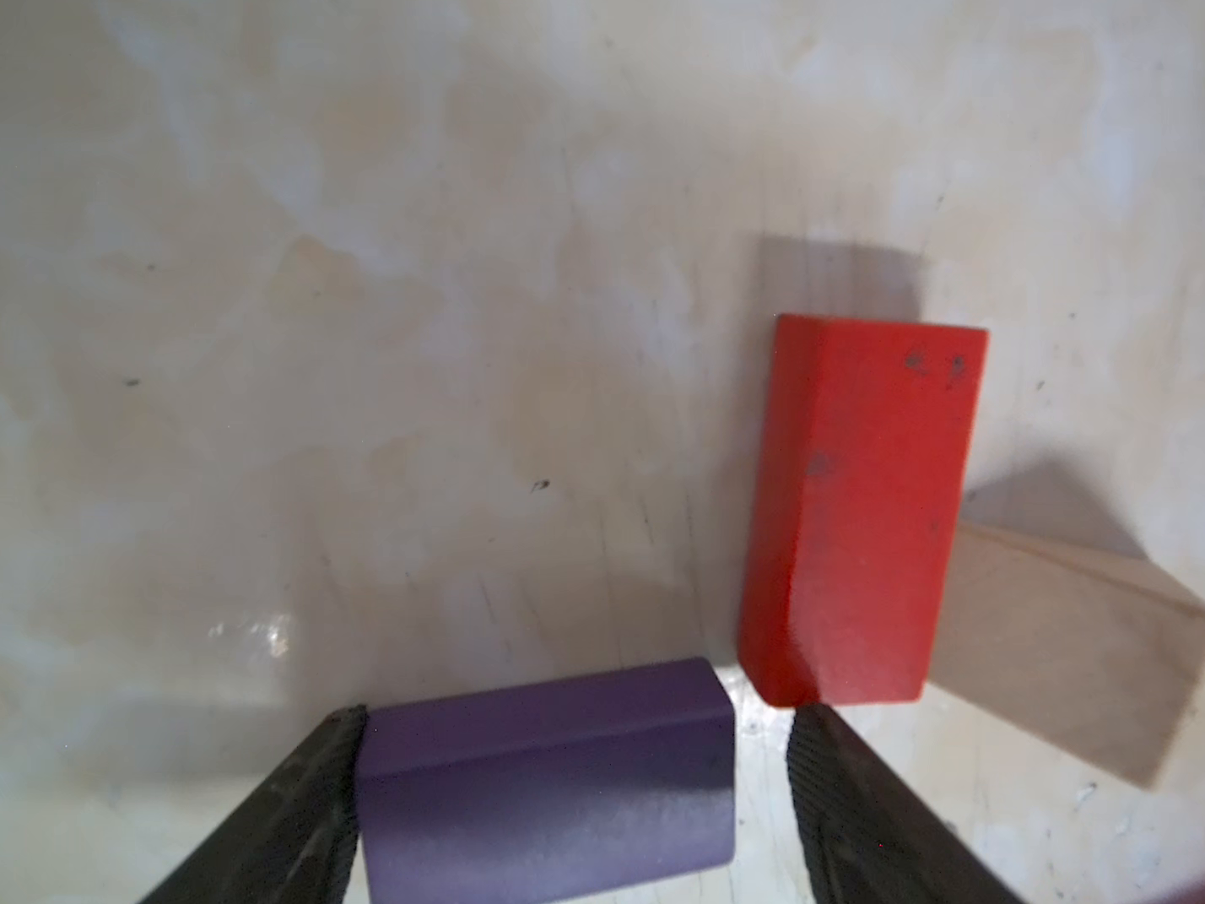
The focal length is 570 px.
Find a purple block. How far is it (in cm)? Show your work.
Location: (553, 791)
Endpoints: (360, 826), (734, 766)
Span in the image = sqrt((734 - 360)^2 + (826 - 766)^2) = 379 px
True span ≈ 5.9 cm
Distance from the camera = focal length * true span / span in the image = 570 * 5.9 / 379 = 8.9 cm
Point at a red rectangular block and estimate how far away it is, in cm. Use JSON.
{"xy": [873, 387], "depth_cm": 8.4}
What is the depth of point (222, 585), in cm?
8.9
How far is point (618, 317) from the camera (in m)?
0.09
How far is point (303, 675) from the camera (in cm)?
9.3
